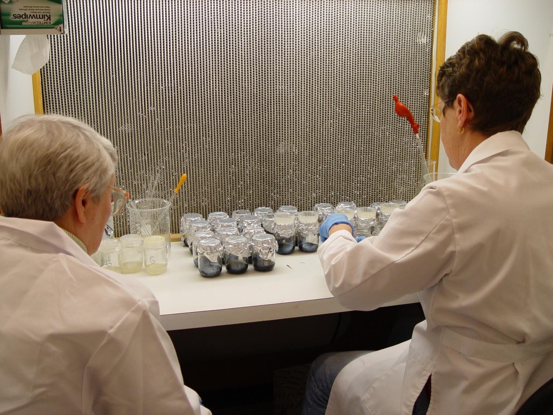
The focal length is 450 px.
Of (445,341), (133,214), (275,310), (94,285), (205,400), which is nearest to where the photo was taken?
(94,285)

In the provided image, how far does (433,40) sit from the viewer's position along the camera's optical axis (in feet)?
6.17

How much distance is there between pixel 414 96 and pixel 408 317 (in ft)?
3.01

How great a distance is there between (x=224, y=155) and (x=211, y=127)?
0.12m

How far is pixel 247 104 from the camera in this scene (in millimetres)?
1791

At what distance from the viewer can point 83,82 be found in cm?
164

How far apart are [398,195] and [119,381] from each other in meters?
1.52

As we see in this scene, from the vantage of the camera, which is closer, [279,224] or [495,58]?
[495,58]

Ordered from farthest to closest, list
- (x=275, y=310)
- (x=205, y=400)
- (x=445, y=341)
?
(x=205, y=400) → (x=275, y=310) → (x=445, y=341)

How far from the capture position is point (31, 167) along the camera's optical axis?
773mm

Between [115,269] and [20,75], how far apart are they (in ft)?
2.42

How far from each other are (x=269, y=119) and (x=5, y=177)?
1168 mm

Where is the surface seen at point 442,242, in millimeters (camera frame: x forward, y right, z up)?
(917, 339, -72)

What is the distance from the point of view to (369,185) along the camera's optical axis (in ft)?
6.40

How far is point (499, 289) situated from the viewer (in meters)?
0.91

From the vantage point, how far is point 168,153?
177 centimetres

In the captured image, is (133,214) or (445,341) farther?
(133,214)

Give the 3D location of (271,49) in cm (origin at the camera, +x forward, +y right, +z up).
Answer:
(176, -2, 62)

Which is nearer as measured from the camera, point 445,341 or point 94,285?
point 94,285

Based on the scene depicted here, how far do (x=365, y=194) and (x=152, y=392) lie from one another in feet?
4.53

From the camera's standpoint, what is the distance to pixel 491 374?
0.96m

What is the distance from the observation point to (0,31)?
1.32 meters

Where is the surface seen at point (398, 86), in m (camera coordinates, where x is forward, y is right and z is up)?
(1.89, 0.52, 0.51)
